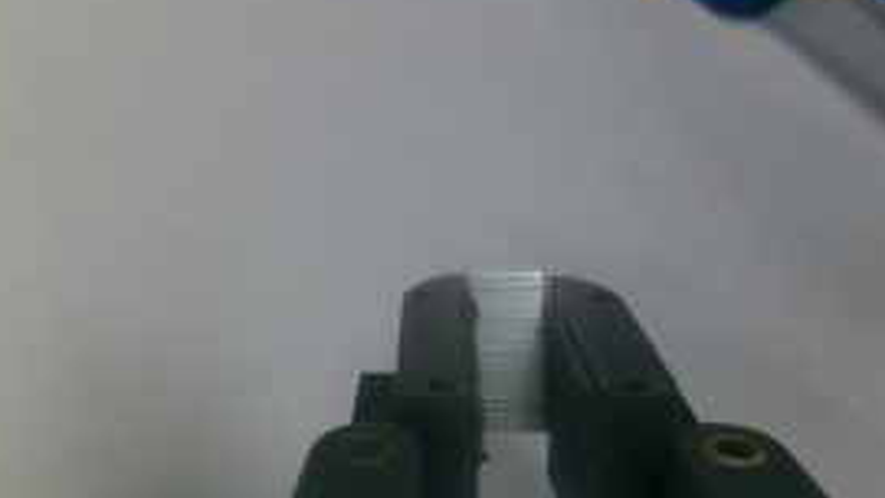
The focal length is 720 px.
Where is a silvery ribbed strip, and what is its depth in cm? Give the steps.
Position in the image: (506, 293)
Edges: (506, 273), (506, 430)
Apparent span = 430 - 273 = 157 px
Physical span ≈ 2.0 cm
Distance from the camera = focal length · physical span / apparent span = 720 · 2.0 / 157 = 9.2 cm
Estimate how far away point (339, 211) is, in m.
0.16
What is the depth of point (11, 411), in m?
0.15
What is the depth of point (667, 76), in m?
0.17
